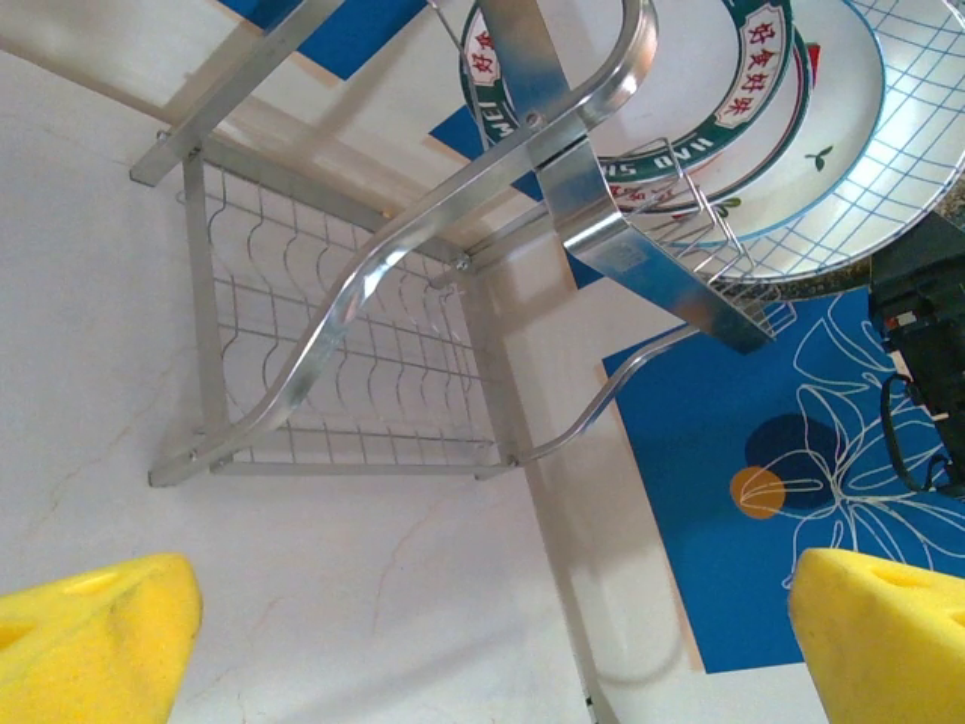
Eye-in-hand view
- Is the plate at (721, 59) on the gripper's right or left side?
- right
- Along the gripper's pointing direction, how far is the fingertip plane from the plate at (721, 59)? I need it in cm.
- about 28.8 cm
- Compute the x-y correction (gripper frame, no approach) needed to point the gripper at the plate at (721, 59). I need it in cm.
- right 12.5 cm, up 8.1 cm
